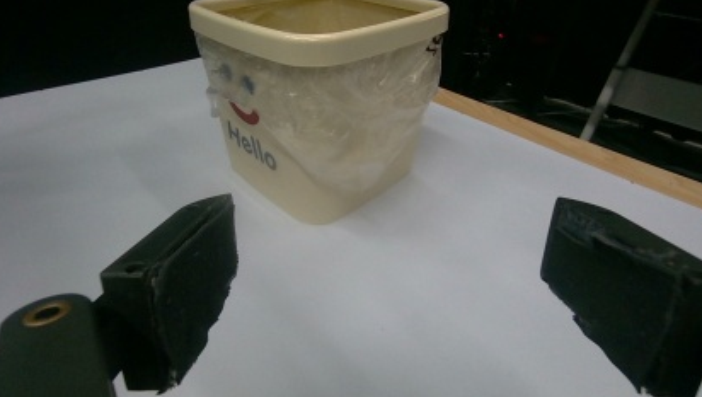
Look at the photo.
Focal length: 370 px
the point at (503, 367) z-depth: 217 mm
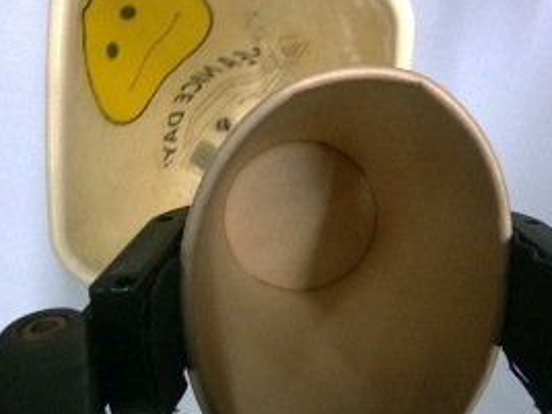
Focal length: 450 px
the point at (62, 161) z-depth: 212 mm
